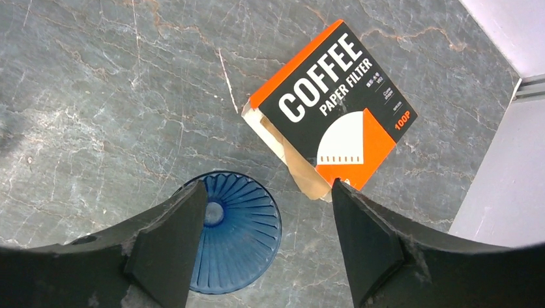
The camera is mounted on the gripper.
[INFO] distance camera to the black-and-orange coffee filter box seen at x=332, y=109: 27.0 cm
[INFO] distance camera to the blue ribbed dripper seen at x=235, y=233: 26.8 cm
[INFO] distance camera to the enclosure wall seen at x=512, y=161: 42.9 cm
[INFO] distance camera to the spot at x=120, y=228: 8.5 cm
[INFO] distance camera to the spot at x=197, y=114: 28.4 cm
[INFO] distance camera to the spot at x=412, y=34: 37.8 cm
